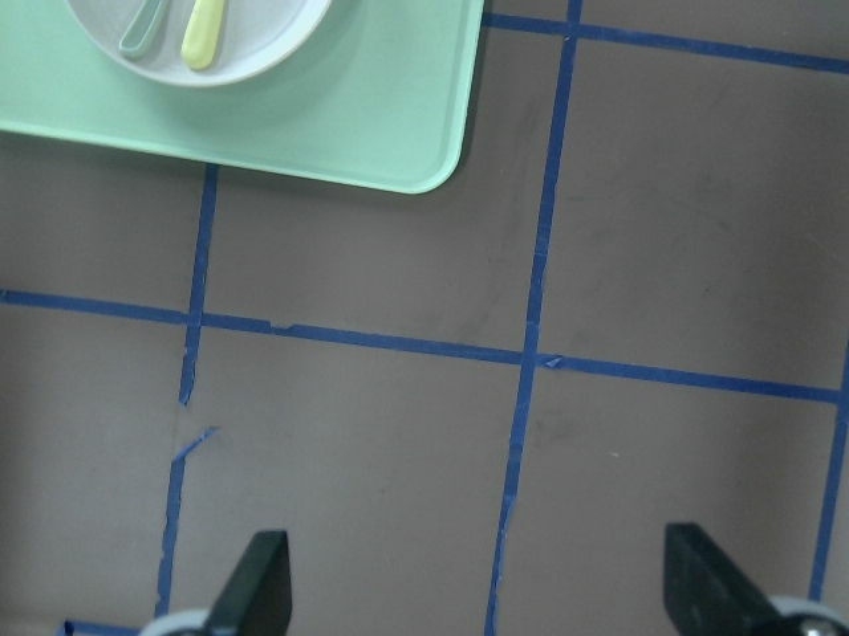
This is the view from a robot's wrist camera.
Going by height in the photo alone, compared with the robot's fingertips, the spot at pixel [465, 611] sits lower.
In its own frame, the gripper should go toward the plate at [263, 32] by 13.1 cm to the left and 23.2 cm up.
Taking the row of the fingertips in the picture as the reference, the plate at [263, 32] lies above it.
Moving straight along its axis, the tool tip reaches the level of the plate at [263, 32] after 29.9 cm.
